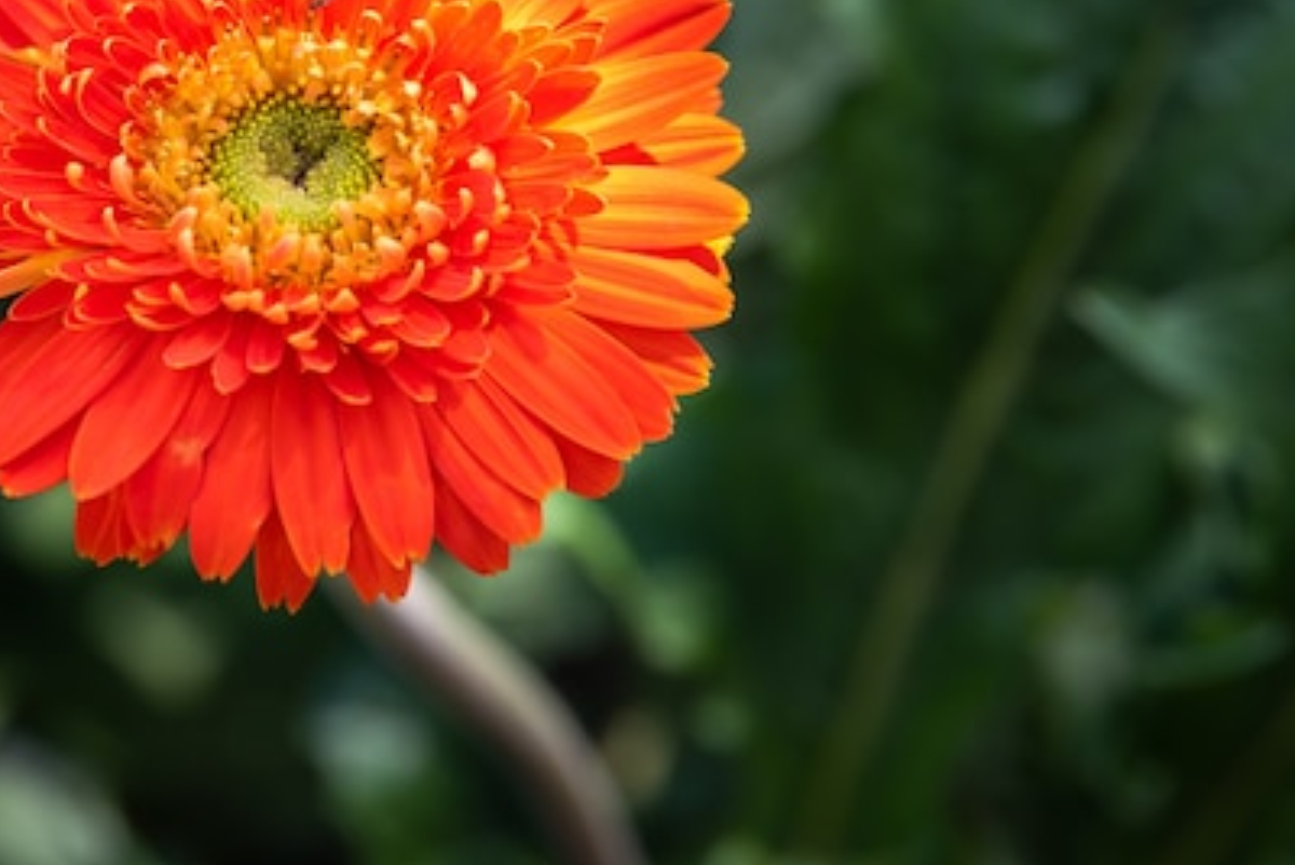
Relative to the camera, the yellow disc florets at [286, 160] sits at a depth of 41.0 centimetres.
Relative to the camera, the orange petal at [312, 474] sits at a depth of 37.7 centimetres.
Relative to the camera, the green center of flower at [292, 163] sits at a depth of 40.9 centimetres.
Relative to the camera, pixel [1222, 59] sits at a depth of 53.8 centimetres.
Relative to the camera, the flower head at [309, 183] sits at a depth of 40.7 centimetres.
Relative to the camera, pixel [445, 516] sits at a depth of 38.1 centimetres.
